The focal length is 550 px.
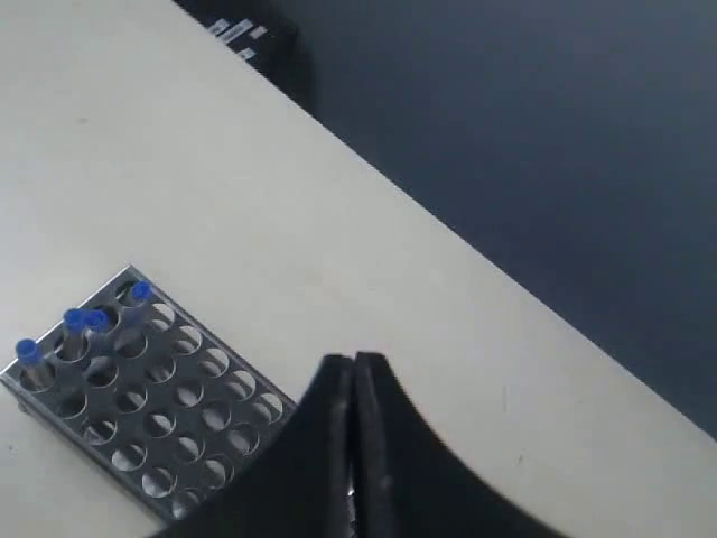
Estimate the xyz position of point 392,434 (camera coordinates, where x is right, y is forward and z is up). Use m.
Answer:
(0.005, 0.084, -0.028)

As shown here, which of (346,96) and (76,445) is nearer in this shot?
(76,445)

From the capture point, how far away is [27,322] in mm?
451

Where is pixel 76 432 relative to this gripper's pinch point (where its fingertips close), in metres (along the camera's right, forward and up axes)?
(-0.177, 0.232, -0.086)

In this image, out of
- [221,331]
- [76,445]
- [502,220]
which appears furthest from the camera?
[502,220]

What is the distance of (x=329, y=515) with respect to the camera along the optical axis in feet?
0.205

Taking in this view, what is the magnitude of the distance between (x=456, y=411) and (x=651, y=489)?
0.759ft

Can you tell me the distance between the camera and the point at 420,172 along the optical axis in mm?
1042

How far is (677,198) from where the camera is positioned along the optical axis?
75.5 cm

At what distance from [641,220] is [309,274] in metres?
0.528

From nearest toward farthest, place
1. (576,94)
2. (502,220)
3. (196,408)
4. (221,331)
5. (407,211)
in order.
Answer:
(196,408)
(221,331)
(407,211)
(576,94)
(502,220)

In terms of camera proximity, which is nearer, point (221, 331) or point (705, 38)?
point (221, 331)

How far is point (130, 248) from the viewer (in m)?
0.508

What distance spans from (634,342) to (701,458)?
0.370 meters

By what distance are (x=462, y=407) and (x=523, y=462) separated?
0.259ft

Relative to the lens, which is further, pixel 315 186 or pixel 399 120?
pixel 399 120

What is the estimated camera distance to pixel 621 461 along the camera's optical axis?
586 mm

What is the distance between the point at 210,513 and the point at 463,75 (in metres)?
0.856

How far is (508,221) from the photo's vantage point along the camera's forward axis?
3.204 feet

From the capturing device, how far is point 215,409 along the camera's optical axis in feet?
1.283

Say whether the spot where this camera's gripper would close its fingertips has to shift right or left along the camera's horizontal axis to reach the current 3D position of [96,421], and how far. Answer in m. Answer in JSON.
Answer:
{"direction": "left", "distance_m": 0.168}

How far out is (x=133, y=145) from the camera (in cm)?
55.7

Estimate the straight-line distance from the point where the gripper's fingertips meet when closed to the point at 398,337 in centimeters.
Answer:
44.8

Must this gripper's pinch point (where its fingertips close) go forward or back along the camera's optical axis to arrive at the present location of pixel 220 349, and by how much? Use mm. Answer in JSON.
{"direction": "forward", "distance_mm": 286}

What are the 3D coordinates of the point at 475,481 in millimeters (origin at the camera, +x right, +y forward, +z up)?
(16, 73, -31)

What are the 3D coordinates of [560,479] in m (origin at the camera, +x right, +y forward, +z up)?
(0.202, 0.551, -0.231)

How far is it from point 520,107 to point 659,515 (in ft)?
1.792
